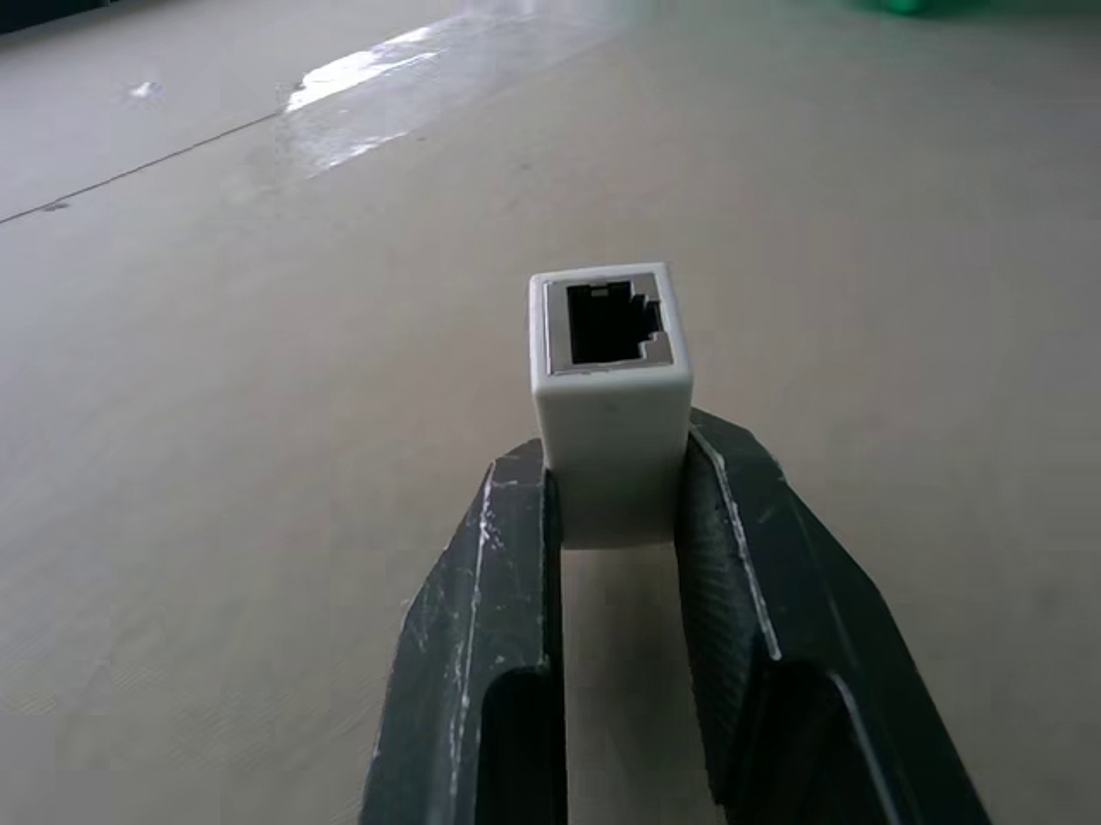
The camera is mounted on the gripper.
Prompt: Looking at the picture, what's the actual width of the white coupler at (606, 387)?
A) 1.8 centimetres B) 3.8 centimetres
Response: A)

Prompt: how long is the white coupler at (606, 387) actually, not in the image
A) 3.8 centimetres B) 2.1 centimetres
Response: A)

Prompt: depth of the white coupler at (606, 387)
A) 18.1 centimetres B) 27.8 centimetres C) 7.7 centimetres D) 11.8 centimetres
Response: C)

